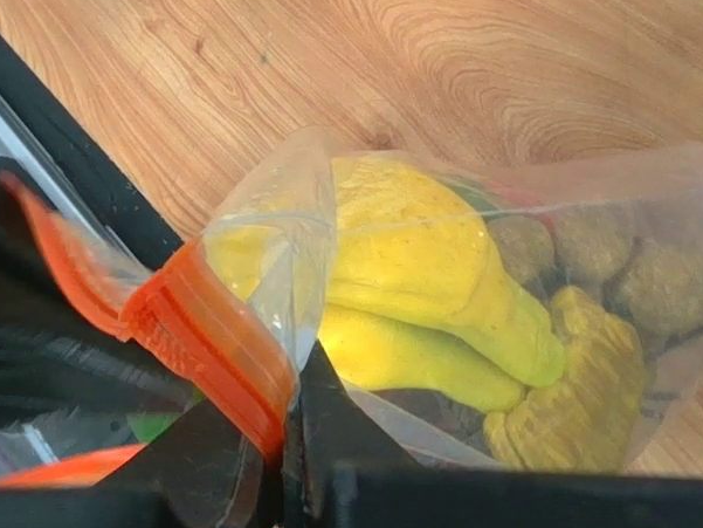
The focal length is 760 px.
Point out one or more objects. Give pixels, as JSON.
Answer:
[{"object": "zip-top bag", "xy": [593, 197]}]

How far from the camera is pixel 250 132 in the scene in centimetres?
41.6

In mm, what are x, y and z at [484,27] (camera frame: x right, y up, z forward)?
(63, 114, 370)

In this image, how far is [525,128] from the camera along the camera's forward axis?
361 millimetres

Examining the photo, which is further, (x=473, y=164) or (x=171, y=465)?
(x=473, y=164)

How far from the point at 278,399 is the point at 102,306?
0.063 metres

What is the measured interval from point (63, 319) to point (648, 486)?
5.10 inches

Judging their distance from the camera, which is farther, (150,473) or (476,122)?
(476,122)

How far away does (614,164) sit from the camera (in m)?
0.343

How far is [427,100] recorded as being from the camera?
37.9cm

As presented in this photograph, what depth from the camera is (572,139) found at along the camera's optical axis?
0.354 metres

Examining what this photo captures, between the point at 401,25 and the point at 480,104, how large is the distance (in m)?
0.060

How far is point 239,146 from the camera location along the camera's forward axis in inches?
16.47

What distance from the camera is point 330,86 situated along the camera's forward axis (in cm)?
39.9

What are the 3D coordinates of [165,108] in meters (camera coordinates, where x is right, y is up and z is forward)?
(-0.111, 0.092, 0.438)

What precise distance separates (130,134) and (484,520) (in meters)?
0.446

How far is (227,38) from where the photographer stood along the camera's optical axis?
1.391 ft

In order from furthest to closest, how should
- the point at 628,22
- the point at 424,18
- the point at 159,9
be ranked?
the point at 159,9, the point at 424,18, the point at 628,22
